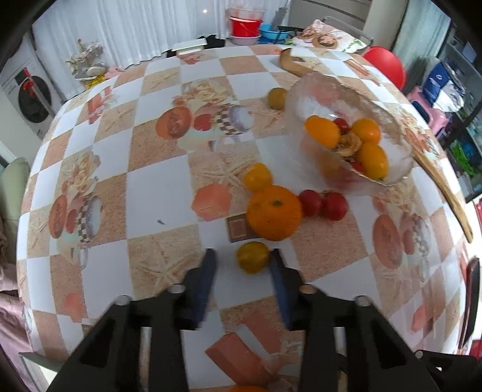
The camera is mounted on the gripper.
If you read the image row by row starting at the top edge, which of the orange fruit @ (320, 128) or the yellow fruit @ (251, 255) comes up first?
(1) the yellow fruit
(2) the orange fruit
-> 2
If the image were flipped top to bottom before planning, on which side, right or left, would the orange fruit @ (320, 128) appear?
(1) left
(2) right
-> 2
